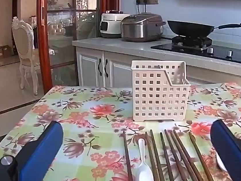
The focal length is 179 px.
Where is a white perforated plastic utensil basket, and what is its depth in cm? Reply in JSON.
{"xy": [159, 90], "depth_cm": 43.6}
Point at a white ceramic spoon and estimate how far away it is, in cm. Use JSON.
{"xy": [145, 174], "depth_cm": 27.0}
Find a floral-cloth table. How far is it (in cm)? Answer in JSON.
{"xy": [86, 113], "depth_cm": 49.8}
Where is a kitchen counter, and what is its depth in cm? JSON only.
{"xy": [195, 58], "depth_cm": 79.9}
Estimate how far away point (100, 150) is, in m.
0.35
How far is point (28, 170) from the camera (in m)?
0.07
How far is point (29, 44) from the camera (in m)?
2.06
